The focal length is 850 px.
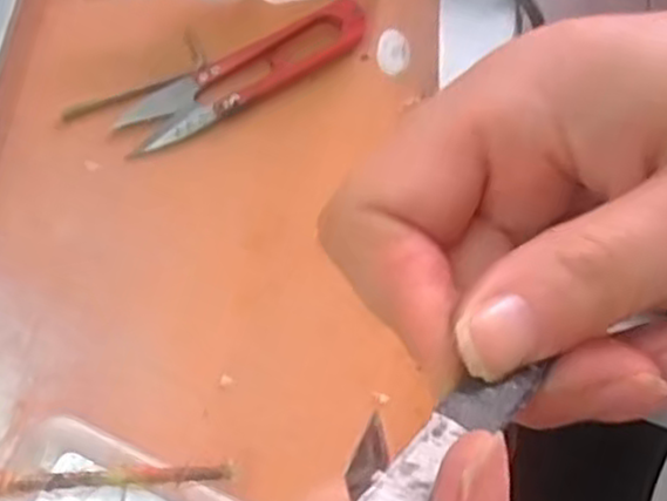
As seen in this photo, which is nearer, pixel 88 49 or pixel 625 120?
pixel 625 120

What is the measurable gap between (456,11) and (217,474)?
0.672ft

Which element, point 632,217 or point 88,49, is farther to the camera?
point 88,49

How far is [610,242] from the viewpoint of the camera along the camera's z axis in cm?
14.7

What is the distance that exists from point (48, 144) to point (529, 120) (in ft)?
0.69

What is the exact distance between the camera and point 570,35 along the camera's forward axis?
158mm

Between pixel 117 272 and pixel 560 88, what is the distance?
7.41 inches

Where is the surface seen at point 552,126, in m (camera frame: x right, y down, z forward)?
(0.039, -0.022, 0.156)

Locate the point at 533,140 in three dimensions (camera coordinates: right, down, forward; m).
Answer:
(0.036, -0.020, 0.157)

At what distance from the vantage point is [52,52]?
1.071 ft

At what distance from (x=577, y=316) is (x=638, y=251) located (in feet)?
0.05

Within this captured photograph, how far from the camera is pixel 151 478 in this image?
0.26m

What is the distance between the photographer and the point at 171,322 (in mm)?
294

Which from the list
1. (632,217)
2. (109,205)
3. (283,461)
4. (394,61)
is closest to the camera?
(632,217)

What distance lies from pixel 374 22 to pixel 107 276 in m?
0.14

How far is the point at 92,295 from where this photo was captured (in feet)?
0.97

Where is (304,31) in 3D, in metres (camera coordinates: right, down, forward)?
(-0.012, -0.085, 0.333)

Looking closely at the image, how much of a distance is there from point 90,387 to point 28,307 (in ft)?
0.12

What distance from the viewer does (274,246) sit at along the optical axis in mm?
309

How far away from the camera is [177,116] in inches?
12.58

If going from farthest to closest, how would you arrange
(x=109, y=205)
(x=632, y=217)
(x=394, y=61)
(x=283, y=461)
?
(x=394, y=61)
(x=109, y=205)
(x=283, y=461)
(x=632, y=217)

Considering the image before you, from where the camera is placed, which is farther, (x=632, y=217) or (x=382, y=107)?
(x=382, y=107)

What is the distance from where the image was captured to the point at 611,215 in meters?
0.15
